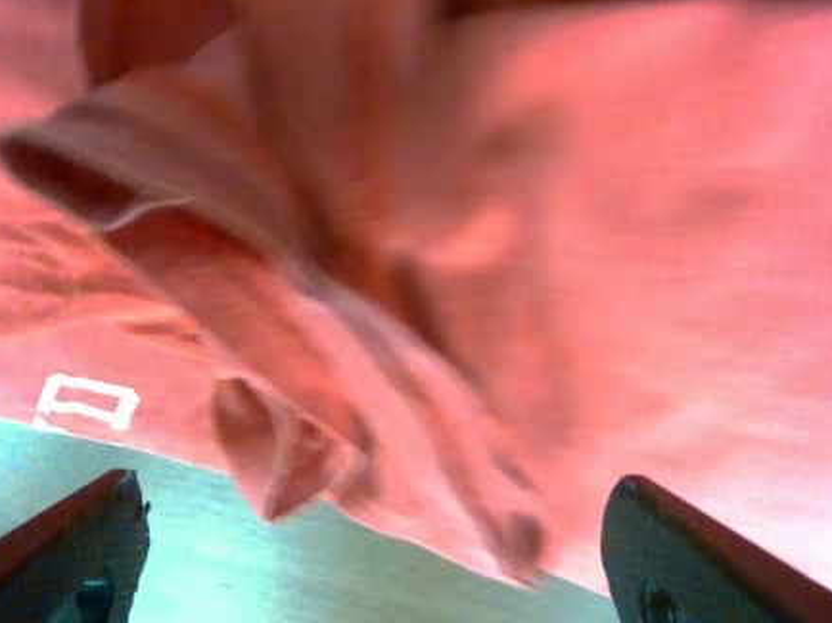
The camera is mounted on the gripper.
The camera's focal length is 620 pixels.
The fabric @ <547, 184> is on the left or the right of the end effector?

right

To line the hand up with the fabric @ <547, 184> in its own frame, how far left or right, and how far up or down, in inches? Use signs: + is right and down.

1.6, -1.1

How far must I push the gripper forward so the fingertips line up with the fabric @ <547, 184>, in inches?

3.0

